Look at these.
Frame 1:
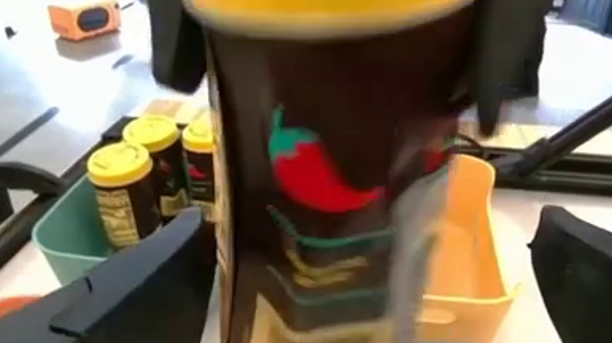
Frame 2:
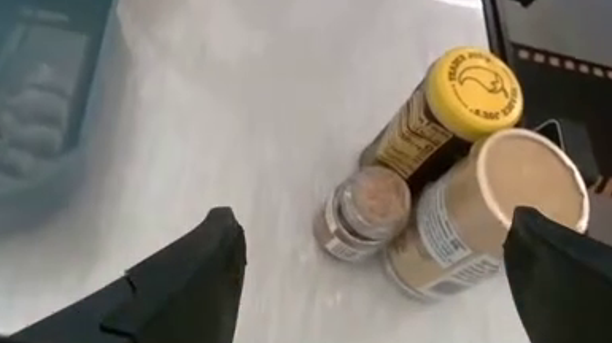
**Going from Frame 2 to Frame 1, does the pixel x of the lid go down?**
yes

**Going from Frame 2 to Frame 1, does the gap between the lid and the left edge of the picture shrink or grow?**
shrink

